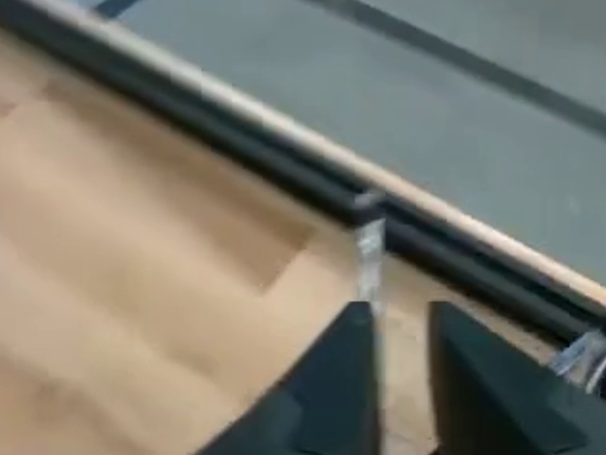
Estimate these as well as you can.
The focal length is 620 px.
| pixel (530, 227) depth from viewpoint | 4.3 ft. |
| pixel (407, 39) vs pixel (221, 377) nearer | Pixel (221, 377). |
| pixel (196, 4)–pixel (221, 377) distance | 5.2 ft. |
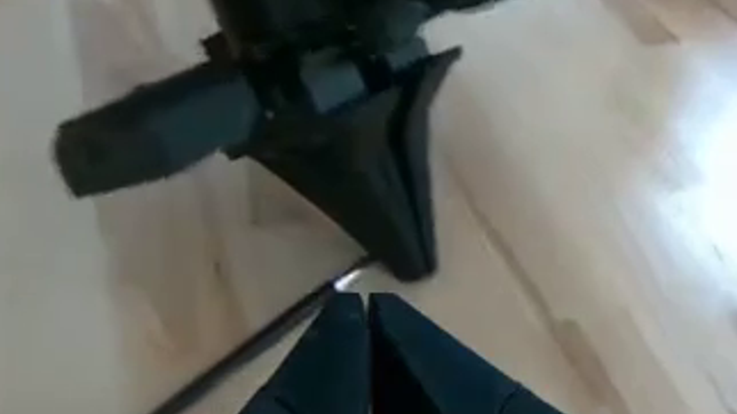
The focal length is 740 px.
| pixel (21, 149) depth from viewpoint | 0.9 ft. |
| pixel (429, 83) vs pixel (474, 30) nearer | Pixel (429, 83). |
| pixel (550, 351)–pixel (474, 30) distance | 0.6 ft. |
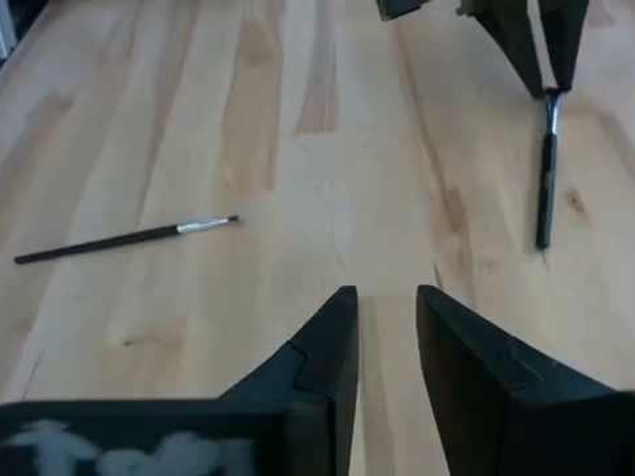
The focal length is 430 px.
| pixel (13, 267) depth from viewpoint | 0.9 ft. |
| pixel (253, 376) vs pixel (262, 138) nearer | Pixel (253, 376). |
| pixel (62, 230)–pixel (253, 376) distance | 0.9 ft. |
